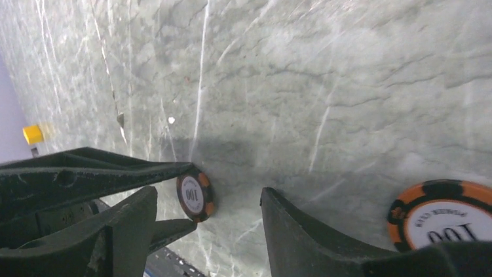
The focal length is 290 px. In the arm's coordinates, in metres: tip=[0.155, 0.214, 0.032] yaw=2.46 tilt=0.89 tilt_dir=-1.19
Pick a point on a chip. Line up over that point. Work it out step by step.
Chip: pixel (194, 187)
Going straight down, the gripper lands at: (240, 175)
Gap right in the picture ≈ -0.036 m
Gap up in the picture ≈ -0.023 m
Picture right, in the arm's axes = (cos(yaw), sin(yaw)) = (cos(2.46), sin(2.46)) = (-0.777, 0.630)
Picture up, in the arm's axes = (-sin(yaw), cos(yaw)) = (-0.630, -0.777)
Move = gap right × picture right + gap up × picture up = -0.036 × (-0.777, 0.630) + (-0.023) × (-0.630, -0.777) = (0.042, -0.005) m
New position = tip + move = (0.155, 0.214) + (0.042, -0.005) = (0.197, 0.209) m
Length of the move = √(0.042² + (-0.005)²) = 0.042 m
Lined up before moving (within 0.02 m)? 0.042 ≥ 0.02, so no
